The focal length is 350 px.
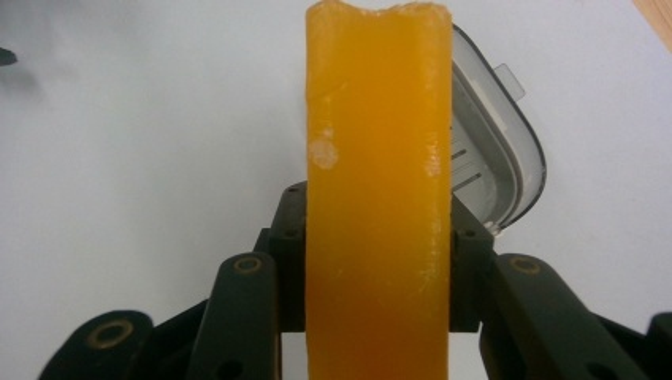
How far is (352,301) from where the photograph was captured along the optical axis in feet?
0.23

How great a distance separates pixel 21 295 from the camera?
21.8 centimetres

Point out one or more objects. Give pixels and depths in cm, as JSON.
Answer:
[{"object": "orange block", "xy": [379, 190], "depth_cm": 6.9}, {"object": "pale blue-grey table mat", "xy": [143, 143], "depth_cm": 23.3}, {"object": "slotted floor", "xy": [468, 168], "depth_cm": 20.1}]

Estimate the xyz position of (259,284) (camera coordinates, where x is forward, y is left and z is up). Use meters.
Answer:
(0.067, 0.015, -0.018)

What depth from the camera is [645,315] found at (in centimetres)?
21.4

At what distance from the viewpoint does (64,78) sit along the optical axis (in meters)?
0.24

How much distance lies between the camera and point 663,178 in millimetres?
229

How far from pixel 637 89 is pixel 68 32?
0.40 metres

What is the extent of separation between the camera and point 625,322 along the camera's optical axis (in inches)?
8.42

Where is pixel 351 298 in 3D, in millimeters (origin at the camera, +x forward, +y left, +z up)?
(70, -3, -22)

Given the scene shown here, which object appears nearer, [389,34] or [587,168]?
[389,34]

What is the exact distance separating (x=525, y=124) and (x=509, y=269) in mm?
127

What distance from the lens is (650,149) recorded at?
0.23m

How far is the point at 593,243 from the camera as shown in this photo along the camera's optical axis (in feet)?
0.73

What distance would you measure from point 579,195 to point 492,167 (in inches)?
3.07

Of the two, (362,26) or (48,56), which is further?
(48,56)
